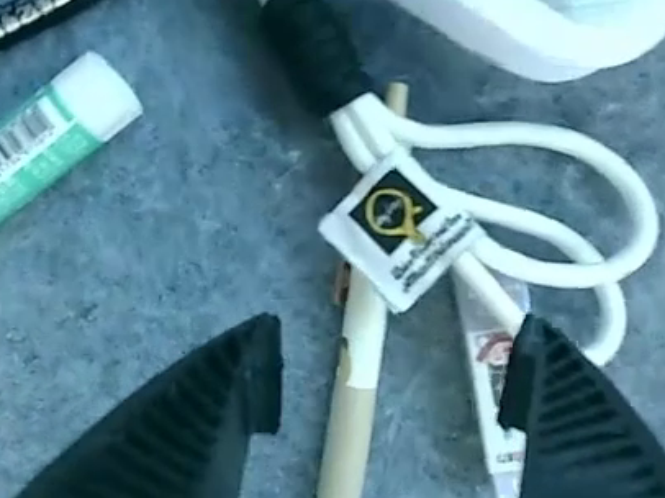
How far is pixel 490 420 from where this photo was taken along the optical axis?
0.18 metres

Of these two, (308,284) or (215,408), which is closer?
(215,408)

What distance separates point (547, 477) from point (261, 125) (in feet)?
0.42

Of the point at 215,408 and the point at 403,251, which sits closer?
the point at 215,408

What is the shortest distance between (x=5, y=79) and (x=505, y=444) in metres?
0.16

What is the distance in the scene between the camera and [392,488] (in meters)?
0.20

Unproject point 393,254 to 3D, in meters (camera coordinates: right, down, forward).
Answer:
(0.014, 0.001, 0.173)

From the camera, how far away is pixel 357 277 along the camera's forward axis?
0.608 feet

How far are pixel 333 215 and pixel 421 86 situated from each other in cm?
4.5

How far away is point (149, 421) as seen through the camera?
102 millimetres

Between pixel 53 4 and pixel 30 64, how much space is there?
1.8 cm

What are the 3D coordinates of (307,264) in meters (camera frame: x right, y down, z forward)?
(-0.007, 0.004, 0.195)

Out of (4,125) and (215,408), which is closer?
(215,408)

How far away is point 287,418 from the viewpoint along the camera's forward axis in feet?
0.65

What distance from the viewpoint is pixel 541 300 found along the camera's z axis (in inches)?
7.62

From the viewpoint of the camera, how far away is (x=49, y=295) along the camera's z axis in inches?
7.77

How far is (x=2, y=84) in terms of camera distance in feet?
0.64

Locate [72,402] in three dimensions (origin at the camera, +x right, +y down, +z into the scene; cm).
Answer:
(-6.8, 4.0, 19.8)

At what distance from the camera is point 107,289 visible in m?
0.20

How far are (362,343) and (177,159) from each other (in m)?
0.07

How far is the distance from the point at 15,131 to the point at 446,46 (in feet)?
0.36
